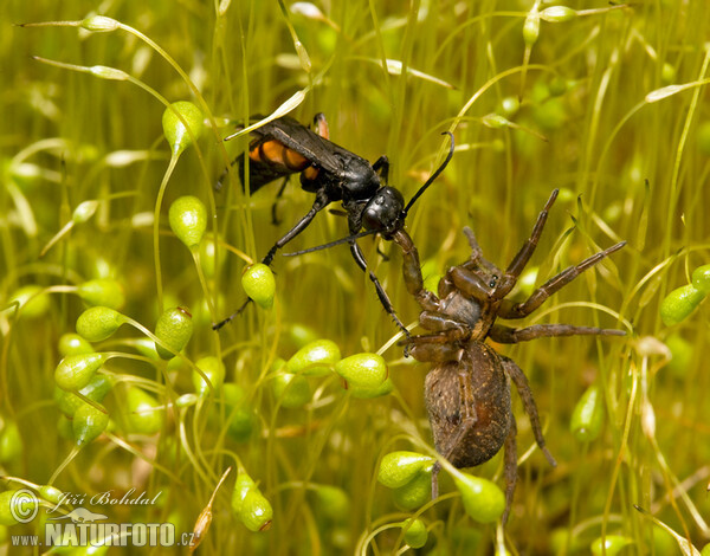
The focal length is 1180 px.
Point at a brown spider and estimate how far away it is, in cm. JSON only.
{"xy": [476, 362], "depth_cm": 6.2}
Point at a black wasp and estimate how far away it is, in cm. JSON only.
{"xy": [327, 185], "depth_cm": 7.1}
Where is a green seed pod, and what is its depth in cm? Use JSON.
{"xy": [401, 467], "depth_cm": 5.8}
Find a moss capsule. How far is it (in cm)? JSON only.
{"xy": [251, 504], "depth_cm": 5.7}
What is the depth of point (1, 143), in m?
0.08
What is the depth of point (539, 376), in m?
0.08
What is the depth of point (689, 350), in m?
0.07
